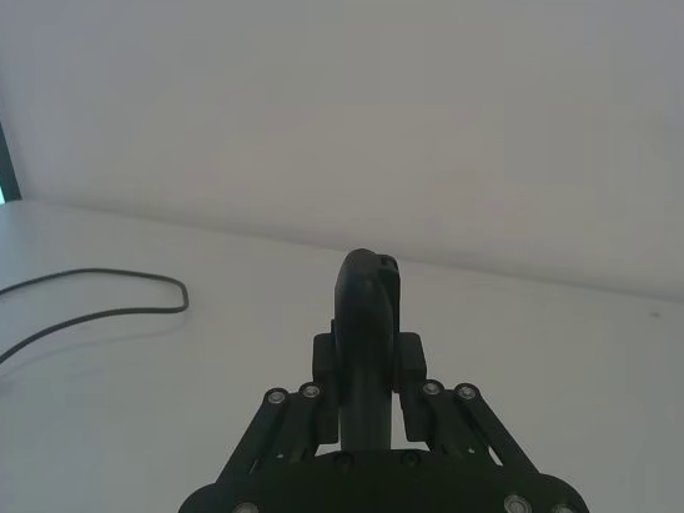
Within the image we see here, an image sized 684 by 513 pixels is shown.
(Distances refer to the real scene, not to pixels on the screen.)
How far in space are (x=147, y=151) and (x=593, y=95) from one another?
0.57 metres

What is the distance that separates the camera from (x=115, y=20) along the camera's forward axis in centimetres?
61.4

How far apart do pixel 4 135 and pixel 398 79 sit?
62.8 centimetres

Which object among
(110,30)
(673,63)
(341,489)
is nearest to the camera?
(341,489)

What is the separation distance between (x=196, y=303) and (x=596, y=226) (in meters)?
0.45

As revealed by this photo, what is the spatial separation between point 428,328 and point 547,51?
0.30 metres

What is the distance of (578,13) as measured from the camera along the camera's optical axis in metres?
0.46

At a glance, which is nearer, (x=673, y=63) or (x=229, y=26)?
(x=673, y=63)

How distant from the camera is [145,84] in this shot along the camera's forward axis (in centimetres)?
64.1

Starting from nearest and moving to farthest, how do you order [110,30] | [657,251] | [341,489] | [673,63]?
1. [341,489]
2. [673,63]
3. [657,251]
4. [110,30]

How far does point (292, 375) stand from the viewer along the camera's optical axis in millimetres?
424

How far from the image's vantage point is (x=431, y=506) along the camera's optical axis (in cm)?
10.1

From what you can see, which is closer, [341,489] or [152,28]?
[341,489]

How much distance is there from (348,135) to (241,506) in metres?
0.53

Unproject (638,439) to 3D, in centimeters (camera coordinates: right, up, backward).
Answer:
(23.1, -14.3, -37.9)

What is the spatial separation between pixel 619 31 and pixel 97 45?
61.9cm

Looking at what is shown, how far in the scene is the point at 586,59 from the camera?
479 millimetres

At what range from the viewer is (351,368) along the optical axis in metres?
0.16

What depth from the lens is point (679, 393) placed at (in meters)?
0.42

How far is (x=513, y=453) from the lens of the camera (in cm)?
12.5

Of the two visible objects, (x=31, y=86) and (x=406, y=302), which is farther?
(x=31, y=86)

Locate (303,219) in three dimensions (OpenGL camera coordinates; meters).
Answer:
(-0.051, 0.050, -0.659)

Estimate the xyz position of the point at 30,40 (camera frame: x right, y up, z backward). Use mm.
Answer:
(-429, 298, -666)
